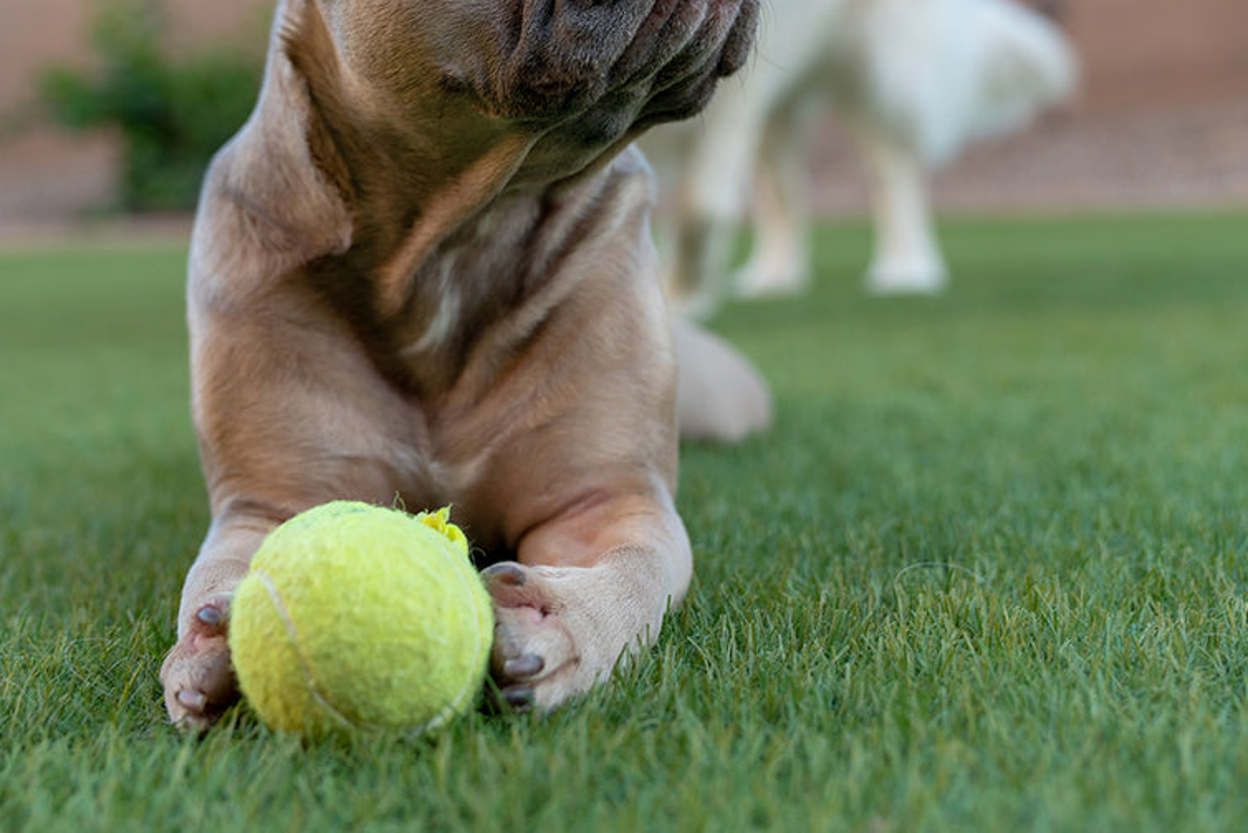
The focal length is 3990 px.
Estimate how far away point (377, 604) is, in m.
1.21
